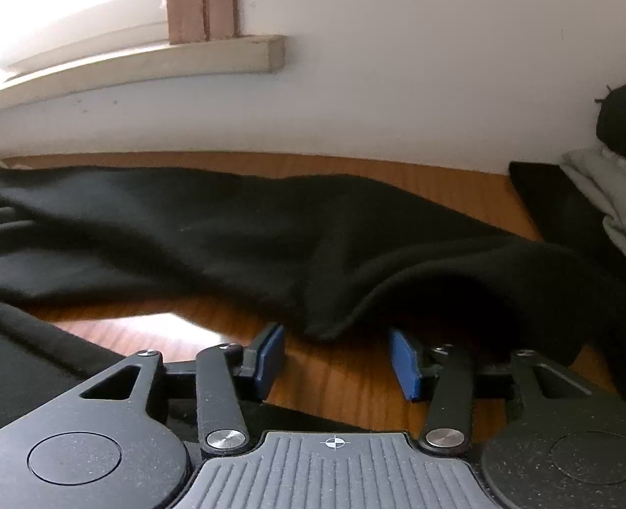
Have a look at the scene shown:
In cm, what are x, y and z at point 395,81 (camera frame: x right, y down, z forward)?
(7.2, -15.3, 29.7)

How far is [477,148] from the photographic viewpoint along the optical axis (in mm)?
317

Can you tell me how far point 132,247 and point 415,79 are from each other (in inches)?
10.33

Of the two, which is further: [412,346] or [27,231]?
[27,231]

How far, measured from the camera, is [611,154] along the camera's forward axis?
0.246m

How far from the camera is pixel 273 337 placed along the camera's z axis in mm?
115

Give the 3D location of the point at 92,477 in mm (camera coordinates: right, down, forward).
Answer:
(-35, 35, 43)

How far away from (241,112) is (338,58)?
4.23 inches

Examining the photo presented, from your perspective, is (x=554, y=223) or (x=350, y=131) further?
(x=350, y=131)

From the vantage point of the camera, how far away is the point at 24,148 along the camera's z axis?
397 millimetres

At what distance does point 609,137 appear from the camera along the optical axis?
0.787 feet

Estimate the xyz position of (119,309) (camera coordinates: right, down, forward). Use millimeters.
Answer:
(-102, 29, 176)

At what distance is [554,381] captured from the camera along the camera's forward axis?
73mm

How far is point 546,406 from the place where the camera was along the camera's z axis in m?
0.059

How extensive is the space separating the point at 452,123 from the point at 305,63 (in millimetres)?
145

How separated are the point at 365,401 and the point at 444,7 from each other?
30.3cm

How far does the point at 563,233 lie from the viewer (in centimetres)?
22.1

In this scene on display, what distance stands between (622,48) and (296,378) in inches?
15.50

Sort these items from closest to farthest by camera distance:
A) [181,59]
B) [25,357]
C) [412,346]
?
[412,346]
[25,357]
[181,59]

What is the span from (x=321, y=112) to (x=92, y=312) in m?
0.256

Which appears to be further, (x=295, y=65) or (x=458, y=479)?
(x=295, y=65)

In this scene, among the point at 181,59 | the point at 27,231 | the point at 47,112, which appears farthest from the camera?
the point at 47,112

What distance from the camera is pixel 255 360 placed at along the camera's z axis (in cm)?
9.6
